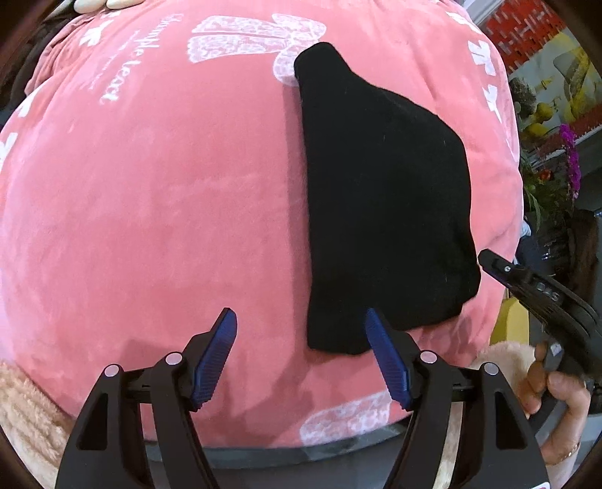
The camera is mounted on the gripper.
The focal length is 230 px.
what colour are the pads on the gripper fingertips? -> dark blue
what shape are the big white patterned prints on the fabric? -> bows
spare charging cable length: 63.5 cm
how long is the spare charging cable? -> 63.5 cm
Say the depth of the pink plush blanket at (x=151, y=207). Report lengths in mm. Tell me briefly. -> That's 154 mm.
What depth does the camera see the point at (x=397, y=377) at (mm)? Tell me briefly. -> 72 mm from the camera.
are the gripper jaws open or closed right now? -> open
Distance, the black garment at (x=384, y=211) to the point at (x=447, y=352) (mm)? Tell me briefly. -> About 204 mm apart.
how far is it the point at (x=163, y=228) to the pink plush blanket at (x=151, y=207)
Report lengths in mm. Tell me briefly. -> The distance is about 22 mm.
